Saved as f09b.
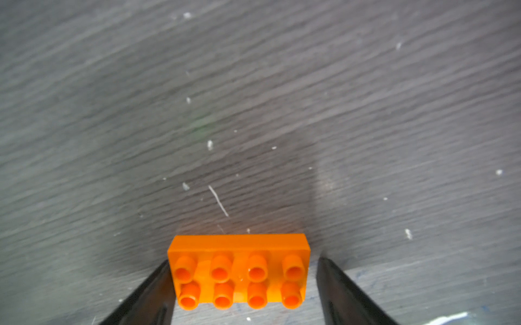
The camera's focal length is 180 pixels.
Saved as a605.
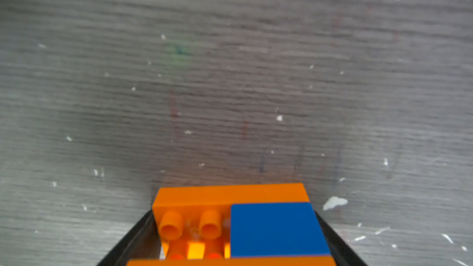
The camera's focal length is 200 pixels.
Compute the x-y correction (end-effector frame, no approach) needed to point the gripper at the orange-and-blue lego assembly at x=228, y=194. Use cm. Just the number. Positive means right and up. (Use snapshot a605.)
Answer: (-0.4, +2.0)
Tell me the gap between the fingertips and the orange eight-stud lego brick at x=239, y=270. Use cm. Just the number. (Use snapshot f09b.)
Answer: 1.7
